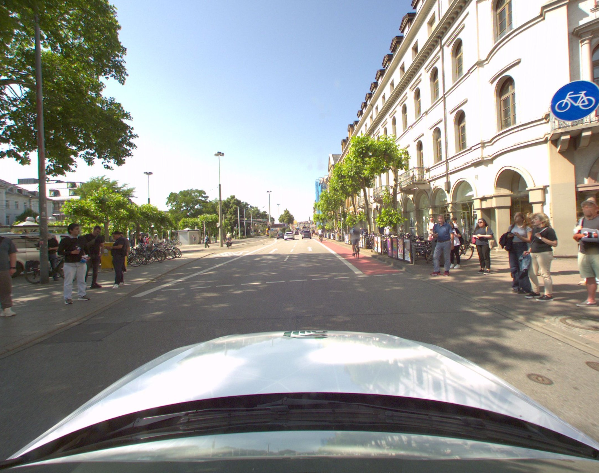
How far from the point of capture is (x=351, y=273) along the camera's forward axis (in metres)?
9.21

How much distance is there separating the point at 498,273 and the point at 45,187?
1503cm

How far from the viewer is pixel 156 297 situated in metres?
6.54

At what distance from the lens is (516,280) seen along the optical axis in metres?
5.95

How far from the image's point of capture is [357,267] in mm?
10542

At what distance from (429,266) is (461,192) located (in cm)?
861

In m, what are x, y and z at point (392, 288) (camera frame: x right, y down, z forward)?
(2.36, 1.28, 6.83)

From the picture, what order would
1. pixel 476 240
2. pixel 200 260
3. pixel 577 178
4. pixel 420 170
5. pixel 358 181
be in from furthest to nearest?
pixel 358 181 → pixel 420 170 → pixel 200 260 → pixel 577 178 → pixel 476 240

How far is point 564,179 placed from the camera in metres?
9.53

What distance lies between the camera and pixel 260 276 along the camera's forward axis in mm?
8951

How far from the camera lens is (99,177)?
188 feet

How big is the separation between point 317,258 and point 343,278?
554 cm

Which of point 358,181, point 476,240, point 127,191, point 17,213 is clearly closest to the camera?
point 476,240

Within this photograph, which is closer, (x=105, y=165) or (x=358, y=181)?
(x=105, y=165)

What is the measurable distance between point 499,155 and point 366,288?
10.1 m

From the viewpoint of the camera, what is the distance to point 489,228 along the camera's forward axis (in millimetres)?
7910

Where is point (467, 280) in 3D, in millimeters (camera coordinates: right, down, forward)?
(4541, 1166, 7329)

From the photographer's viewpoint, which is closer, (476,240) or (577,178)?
(476,240)

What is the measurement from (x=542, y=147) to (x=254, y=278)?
39.0 ft

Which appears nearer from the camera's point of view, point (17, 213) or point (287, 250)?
point (287, 250)

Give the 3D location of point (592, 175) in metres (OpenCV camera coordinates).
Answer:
(10.11, -2.08, 9.19)

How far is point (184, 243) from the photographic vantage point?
50.2 metres

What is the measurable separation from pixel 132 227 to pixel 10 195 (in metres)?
67.4
